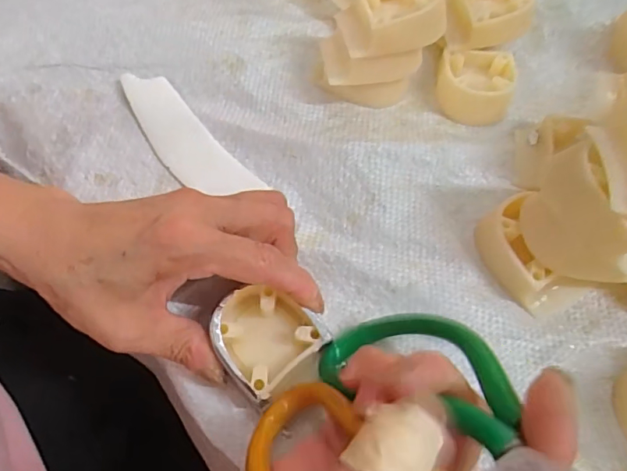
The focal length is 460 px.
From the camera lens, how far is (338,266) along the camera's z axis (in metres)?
0.25

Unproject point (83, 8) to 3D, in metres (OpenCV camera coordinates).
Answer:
(-0.162, -0.160, 0.327)

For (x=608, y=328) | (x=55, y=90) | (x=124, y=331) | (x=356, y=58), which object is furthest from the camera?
(x=55, y=90)

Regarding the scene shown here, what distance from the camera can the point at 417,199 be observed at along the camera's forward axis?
0.27 m

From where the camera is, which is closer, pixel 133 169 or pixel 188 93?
pixel 133 169

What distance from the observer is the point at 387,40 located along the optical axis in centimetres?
26.6

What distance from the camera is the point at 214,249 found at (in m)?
0.19

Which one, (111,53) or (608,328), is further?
(111,53)

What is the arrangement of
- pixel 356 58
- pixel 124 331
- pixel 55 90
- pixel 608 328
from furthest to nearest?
pixel 55 90
pixel 356 58
pixel 608 328
pixel 124 331

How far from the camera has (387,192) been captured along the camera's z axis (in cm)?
27.0

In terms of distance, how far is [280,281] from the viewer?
20.6cm

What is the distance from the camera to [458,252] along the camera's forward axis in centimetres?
25.5

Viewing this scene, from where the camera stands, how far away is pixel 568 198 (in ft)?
0.69

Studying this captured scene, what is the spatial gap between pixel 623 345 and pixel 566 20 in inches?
10.05

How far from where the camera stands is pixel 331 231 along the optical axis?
0.26m

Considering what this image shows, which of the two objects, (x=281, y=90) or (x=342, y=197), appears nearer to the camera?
(x=342, y=197)

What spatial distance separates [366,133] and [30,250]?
0.634 feet

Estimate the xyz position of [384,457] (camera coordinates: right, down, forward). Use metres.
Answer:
(0.019, 0.059, 0.124)

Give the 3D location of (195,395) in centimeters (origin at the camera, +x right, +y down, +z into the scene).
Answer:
(-5.6, 7.6, 22.1)

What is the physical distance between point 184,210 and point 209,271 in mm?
29

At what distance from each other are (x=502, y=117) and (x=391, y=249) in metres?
0.12

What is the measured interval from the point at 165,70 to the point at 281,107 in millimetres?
85

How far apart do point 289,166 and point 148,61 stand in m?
0.13
